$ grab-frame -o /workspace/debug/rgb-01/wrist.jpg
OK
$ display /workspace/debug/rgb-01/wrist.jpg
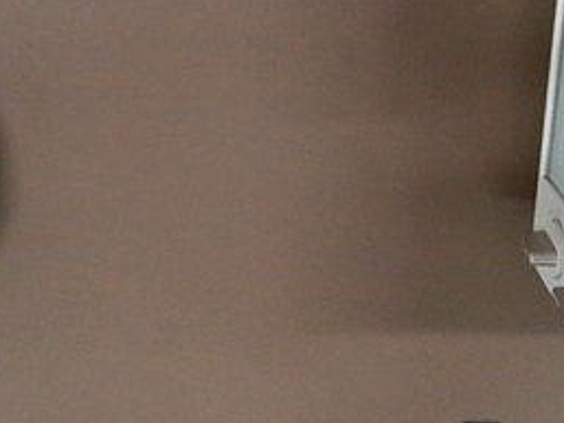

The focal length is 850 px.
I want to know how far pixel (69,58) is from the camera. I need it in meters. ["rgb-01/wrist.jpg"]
0.555m.

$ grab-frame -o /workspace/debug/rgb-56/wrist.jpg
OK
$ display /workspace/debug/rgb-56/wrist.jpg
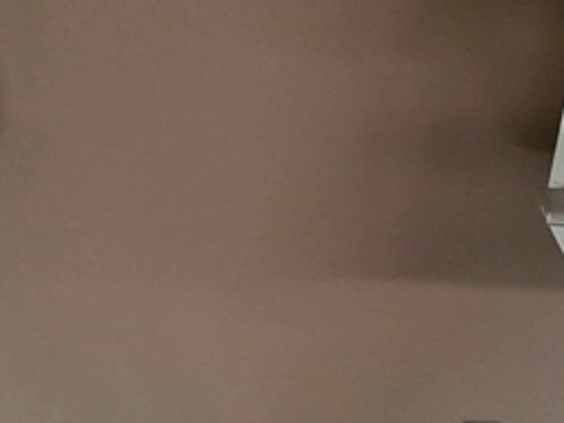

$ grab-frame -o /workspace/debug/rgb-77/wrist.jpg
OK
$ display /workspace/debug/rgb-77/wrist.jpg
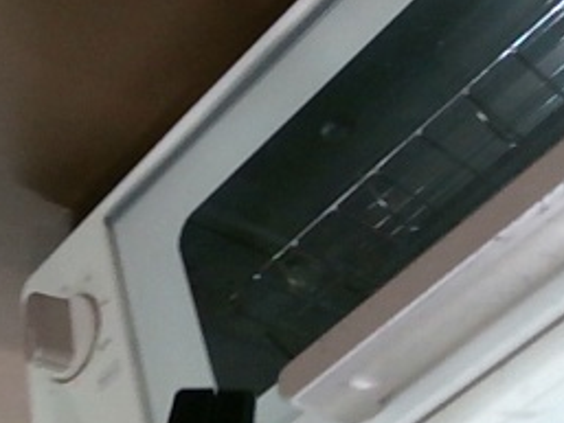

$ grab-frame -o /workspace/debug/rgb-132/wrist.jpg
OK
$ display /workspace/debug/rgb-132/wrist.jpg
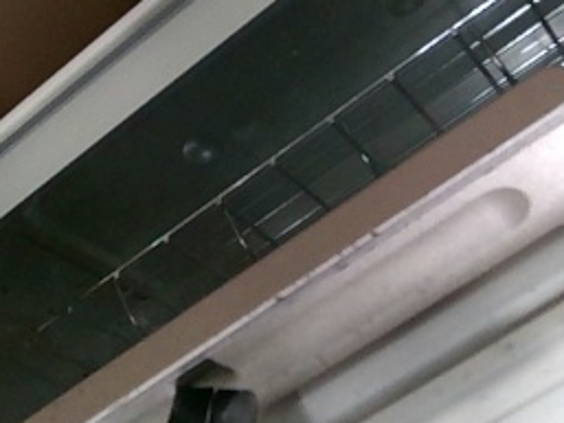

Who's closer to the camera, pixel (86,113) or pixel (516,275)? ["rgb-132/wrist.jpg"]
Pixel (516,275).

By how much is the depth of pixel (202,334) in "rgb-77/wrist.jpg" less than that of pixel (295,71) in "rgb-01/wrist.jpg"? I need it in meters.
0.256m.

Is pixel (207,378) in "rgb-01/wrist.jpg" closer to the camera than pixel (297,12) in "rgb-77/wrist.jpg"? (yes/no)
No.

